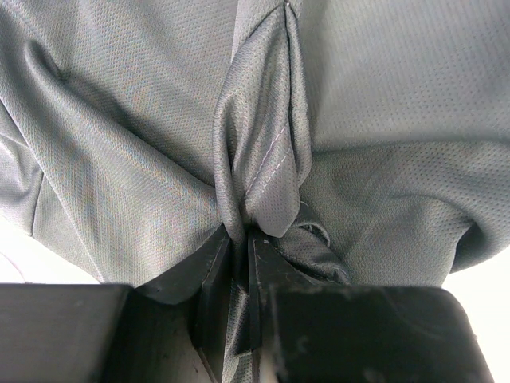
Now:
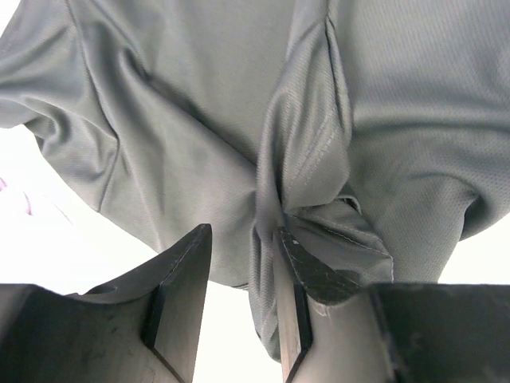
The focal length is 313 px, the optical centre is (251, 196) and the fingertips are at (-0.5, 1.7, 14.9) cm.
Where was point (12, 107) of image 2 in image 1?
out of view
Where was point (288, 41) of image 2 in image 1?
[235, 32]
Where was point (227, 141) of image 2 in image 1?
[169, 155]
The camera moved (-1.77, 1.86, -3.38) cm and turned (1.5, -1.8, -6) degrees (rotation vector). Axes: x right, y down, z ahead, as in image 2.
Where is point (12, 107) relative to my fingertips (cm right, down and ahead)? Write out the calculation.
Same point in image 1: out of view, so can't triangulate
Estimated depth ~ 22.0 cm
Right of the camera ~ -17.1 cm
Down from the camera ~ -6.4 cm
Offset = (right, down, depth) - fingertips = (-17.1, -6.4, 22.0) - (-0.5, 1.7, 14.9) = (-16.6, -8.1, 7.1) cm
Would the fingertips close on that exact spot? no
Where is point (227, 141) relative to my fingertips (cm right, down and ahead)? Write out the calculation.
Same point in image 1: (169, 155)
Lens distortion: small
With the camera's turn undone = (169, 155) rotated by (-1.5, 1.8, 6) degrees = (184, 156)
Parallax in x = 184 - 227 = -43 px
Pixels from centre = 184 - 251 = -67 px
Depth = (focal length * move right - pixels from centre * move ahead) / parallax = (313 * (-1.77) - (-67) * (-3.38)) / (-43) = (-554.01 - 226.46) / (-43) = -780.47 / (-43) = 18.2 cm
Right of the camera = (x - centre x) * depth / focal length = (227 - 251) * 18.2 / 313 = -1.4 cm
Down from the camera = (y - centre y) * depth / focal length = (141 - 196) * 18.2 / 313 = -3.2 cm
Offset = (right, down, depth) - fingertips = (-1.4, -3.2, 18.2) - (-0.5, 1.7, 14.9) = (-0.9, -4.9, 3.3) cm
Would the fingertips close on that exact spot? no
